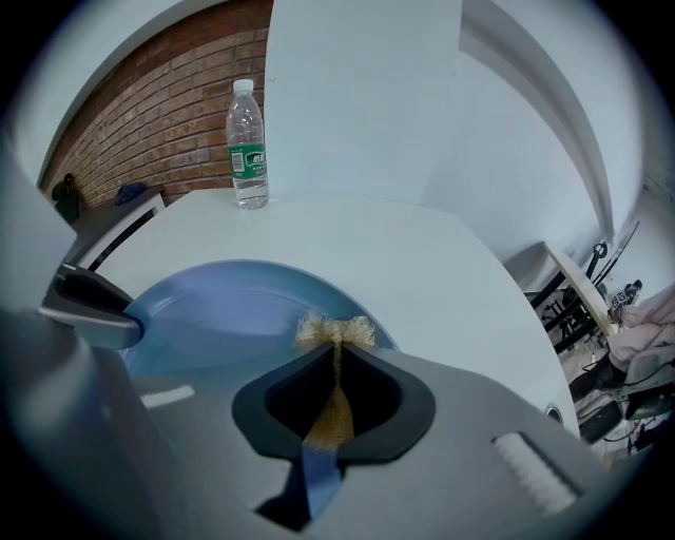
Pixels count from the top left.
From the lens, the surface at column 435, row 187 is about 36.4 cm away.
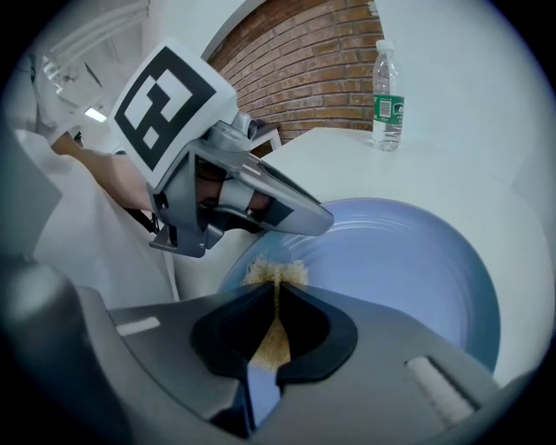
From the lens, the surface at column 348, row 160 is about 23.8 cm away.
